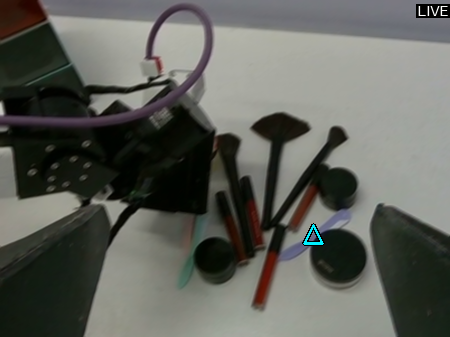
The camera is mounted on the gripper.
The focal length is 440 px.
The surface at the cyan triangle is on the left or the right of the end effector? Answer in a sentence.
To reach the surface at the cyan triangle, the hand has to go right.
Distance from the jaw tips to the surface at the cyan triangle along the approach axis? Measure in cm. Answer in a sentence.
In the pointing direction, the distance still to close between the jaws and the surface at the cyan triangle is 18.9 centimetres.
